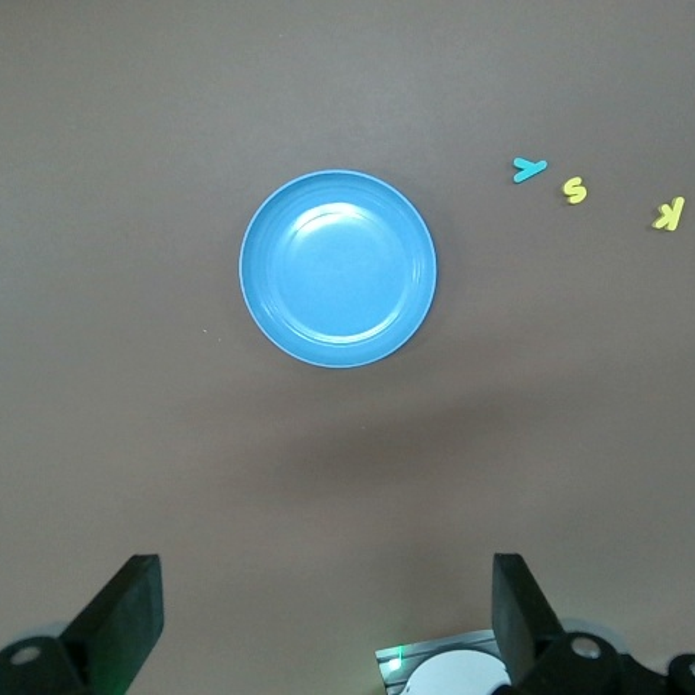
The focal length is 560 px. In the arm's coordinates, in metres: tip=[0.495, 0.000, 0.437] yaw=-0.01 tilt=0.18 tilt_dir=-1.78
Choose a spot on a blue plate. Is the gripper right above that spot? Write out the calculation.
Blue plate: at (336, 264)
Spot straight below the gripper: (369, 305)
Error right in the image ≈ -0.032 m
Error up in the image ≈ 0.044 m
Image right, in the arm's axes = (cos(yaw), sin(yaw)) = (cos(-0.01), sin(-0.01)) = (1.000, -0.010)
Image up, in the arm's axes = (-sin(yaw), cos(yaw)) = (0.010, 1.000)
Move = error right × image right + error up × image up = -0.032 × (1.000, -0.010) + 0.044 × (0.010, 1.000) = (-0.032, 0.044) m
New position = tip + move = (0.495, 0.000) + (-0.032, 0.044) = (0.463, 0.044) m
Length of the move = √((-0.032)² + 0.044²) = 0.054 m
Lined up (within 0.02 m)? 0.054 ≥ 0.02, so no
